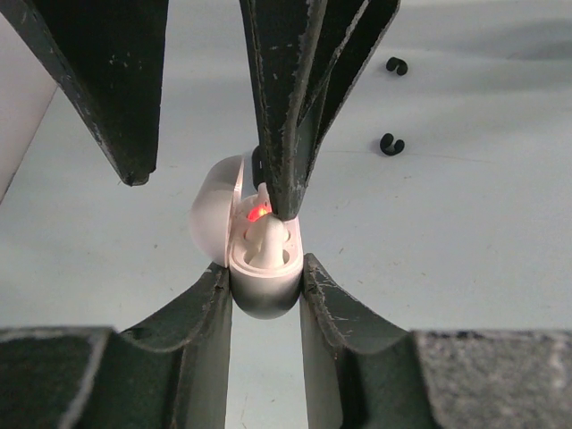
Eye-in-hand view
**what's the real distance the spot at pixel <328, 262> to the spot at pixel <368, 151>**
13.9 cm

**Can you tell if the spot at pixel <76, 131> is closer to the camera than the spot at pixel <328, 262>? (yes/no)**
No

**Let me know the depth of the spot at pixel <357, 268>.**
39.6 cm

